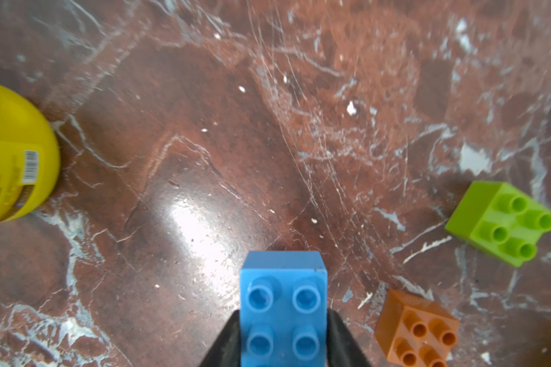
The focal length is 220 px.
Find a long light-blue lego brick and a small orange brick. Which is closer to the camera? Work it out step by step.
Long light-blue lego brick: at (282, 277), depth ≈ 8.2 cm
Small orange brick: at (416, 330), depth ≈ 11.9 cm
Compare the depths: 8.2 < 11.9
Answer: long light-blue lego brick
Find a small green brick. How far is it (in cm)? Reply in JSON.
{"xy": [500, 220], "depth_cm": 11.3}
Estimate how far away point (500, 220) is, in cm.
11.3
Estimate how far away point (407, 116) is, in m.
0.127
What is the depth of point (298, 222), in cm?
13.4
